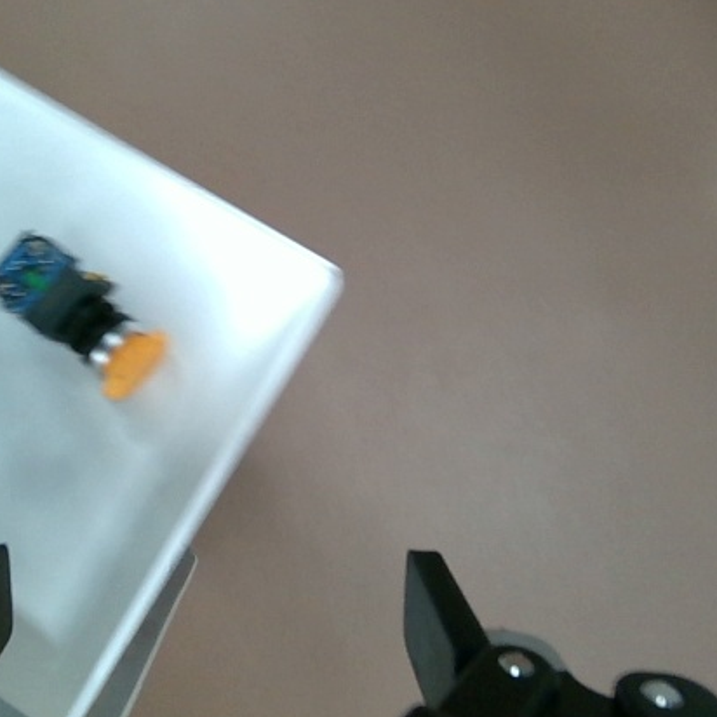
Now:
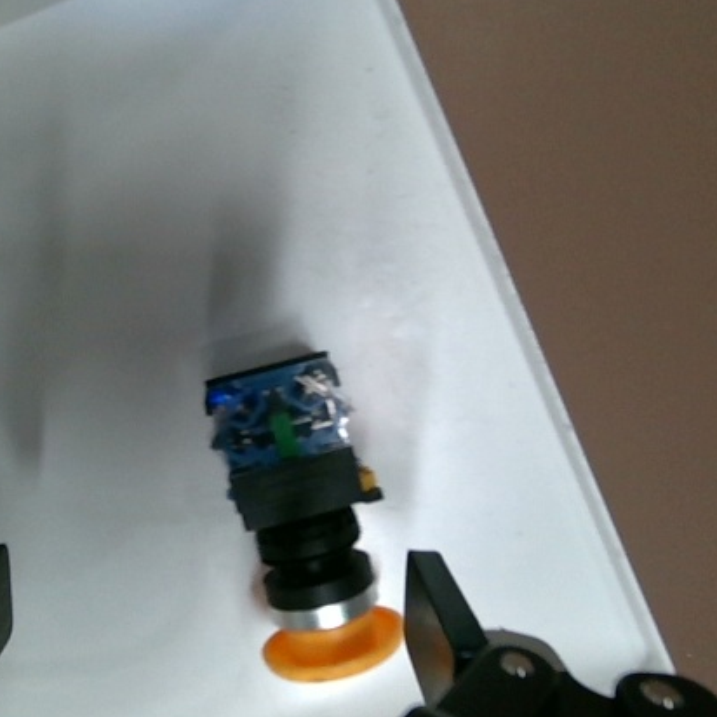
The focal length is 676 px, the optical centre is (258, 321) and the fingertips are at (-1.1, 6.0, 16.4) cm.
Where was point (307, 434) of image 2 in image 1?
[50, 276]
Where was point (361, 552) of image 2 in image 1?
[116, 311]
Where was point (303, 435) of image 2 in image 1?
[48, 278]
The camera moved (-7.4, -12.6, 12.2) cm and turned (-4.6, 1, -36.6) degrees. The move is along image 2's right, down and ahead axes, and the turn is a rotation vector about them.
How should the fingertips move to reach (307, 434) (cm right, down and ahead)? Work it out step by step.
In image 1: (50, 276)
Lens distortion: small
With the camera's turn undone = (50, 276) rotated by (4.6, -1, 36.6) degrees = (121, 103)
Disparity in y = 103 - 434 = -331 px
Pixels from centre = 103 - 321 = -218 px
Depth = (focal length * move down - pixels from centre * move ahead) / disparity = (676 * (-12.6) - (-218) * 12.2) / (-331) = (-8517.6 - (-2659.6)) / (-331) = -5858 / (-331) = 17.7 cm
Right of the camera = (x - centre x) * depth / focal length = (307 - 258) * 17.7 / 676 = 1.3 cm
Down from the camera = (y - centre y) * depth / focal length = (434 - 321) * 17.7 / 676 = 3.0 cm
From the fingertips = (right, down, depth) - fingertips = (1.3, 3.0, 17.7) - (-1.1, 6.0, 16.4) = (2.4, -3.0, 1.3) cm
Is that point where the fingertips would close? no
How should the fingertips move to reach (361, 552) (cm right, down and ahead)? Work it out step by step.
In image 1: (116, 311)
Lens distortion: small
With the camera's turn undone = (116, 311) rotated by (4.6, -1, 36.6) degrees = (154, 172)
Disparity in y = 172 - 552 = -380 px
Pixels from centre = 172 - 321 = -149 px
Depth = (focal length * move down - pixels from centre * move ahead) / disparity = (676 * (-12.6) - (-149) * 12.2) / (-380) = (-8517.6 - (-1817.8)) / (-380) = -6699.8 / (-380) = 17.6 cm
Right of the camera = (x - centre x) * depth / focal length = (361 - 258) * 17.6 / 676 = 2.7 cm
Down from the camera = (y - centre y) * depth / focal length = (552 - 321) * 17.6 / 676 = 6.0 cm
From the fingertips = (right, down, depth) - fingertips = (2.7, 6.0, 17.6) - (-1.1, 6.0, 16.4) = (3.8, 0.0, 1.2) cm
Is that point where the fingertips would close? maybe
